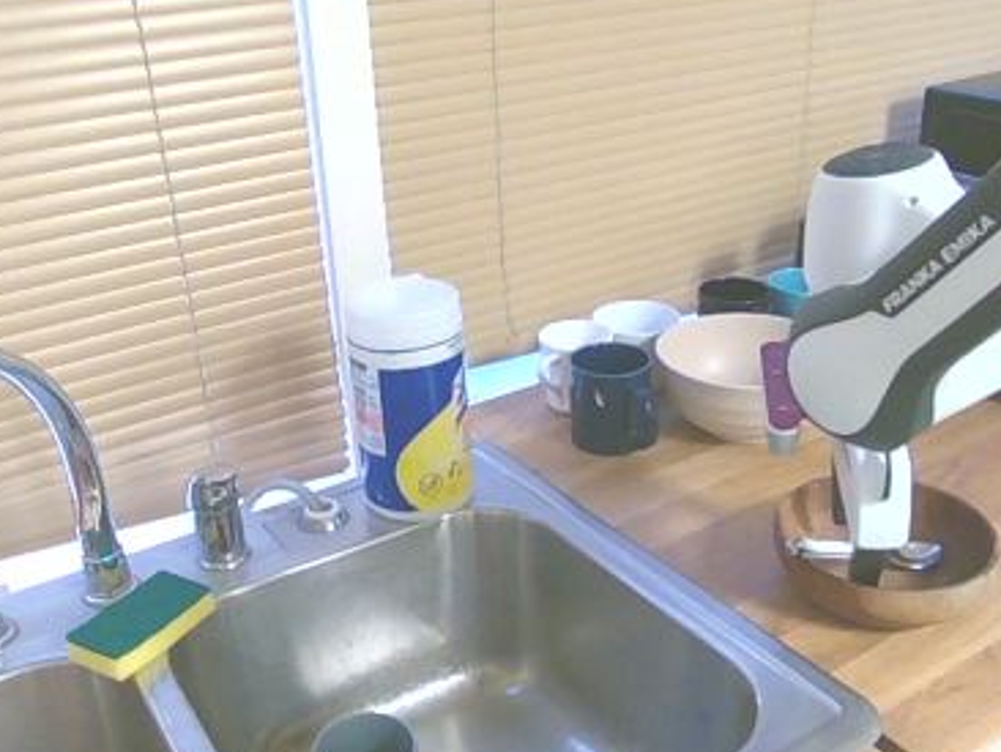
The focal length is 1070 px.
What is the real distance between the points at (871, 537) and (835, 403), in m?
0.169
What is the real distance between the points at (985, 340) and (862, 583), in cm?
34.0
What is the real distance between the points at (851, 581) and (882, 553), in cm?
3.9
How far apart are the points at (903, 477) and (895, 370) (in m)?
0.163
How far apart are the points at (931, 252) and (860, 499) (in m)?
0.239
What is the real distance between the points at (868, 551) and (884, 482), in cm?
11.2
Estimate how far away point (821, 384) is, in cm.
60.6
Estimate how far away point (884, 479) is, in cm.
69.4
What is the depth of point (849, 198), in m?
0.666
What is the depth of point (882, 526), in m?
0.718
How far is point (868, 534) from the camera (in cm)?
72.4
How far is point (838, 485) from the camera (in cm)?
87.8
